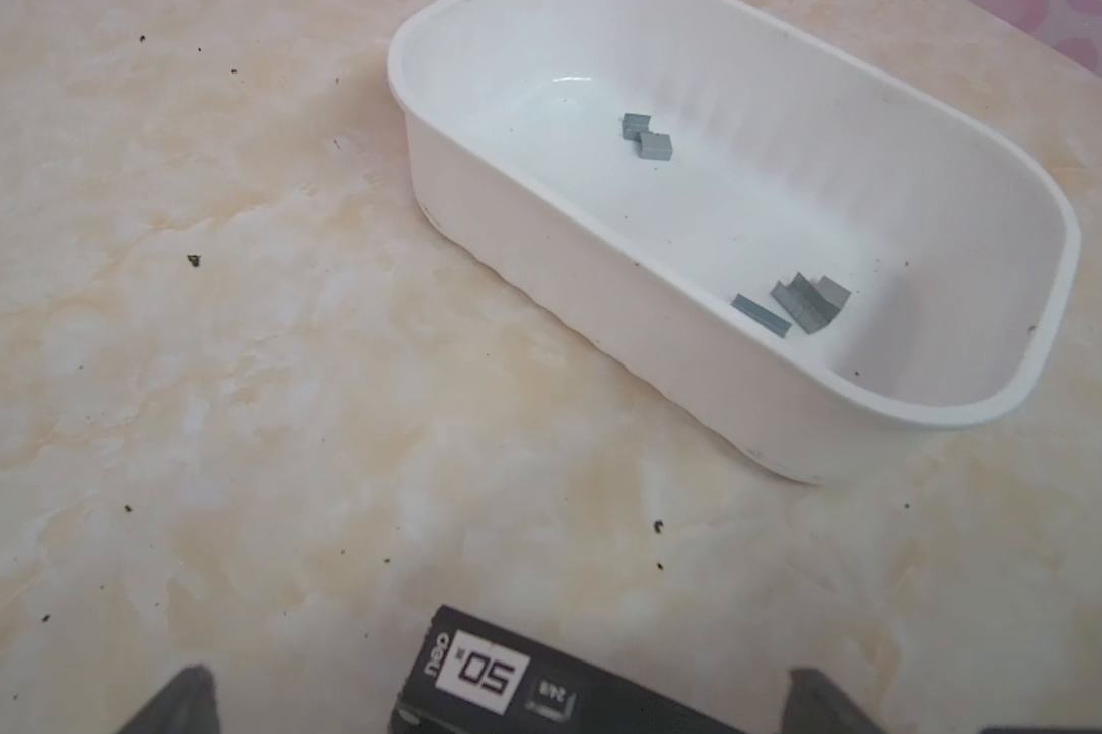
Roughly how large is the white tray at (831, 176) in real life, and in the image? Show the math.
Actual span ≈ 23.7 cm
Opposite edges: (391, 45), (1036, 379)
Span in the image = √((1036 − 391)² + (379 − 45)²) = 726 px
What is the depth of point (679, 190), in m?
0.325
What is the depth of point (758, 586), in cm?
22.0
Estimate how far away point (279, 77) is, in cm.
35.1
